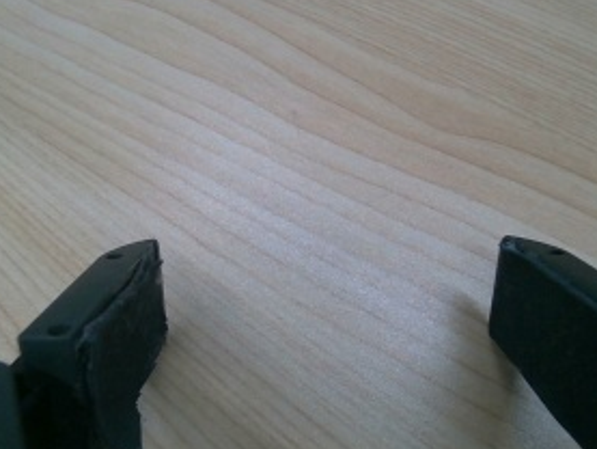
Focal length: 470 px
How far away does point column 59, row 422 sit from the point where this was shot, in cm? About 6.1 cm from the camera.
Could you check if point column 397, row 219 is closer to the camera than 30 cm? Yes
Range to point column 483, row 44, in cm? Point column 483, row 44 sits about 15.4 cm away.
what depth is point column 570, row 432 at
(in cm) Around 7.1 cm.
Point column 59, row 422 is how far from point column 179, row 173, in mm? Around 77 mm, point to point.
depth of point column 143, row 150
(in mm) Point column 143, row 150 sits about 131 mm away.
